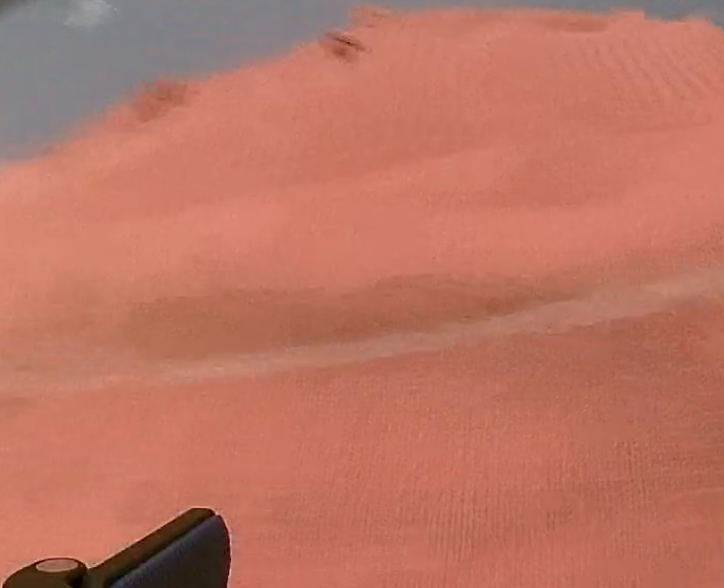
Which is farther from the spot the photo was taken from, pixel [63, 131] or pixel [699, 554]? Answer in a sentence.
The farther one is pixel [63, 131].
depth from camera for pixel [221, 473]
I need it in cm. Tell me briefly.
Estimated at 21.7 cm.
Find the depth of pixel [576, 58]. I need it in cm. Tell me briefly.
Maybe 27.6 cm.
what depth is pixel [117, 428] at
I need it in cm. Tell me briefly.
Approximately 24.6 cm.
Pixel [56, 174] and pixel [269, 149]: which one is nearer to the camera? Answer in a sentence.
Pixel [269, 149] is closest.
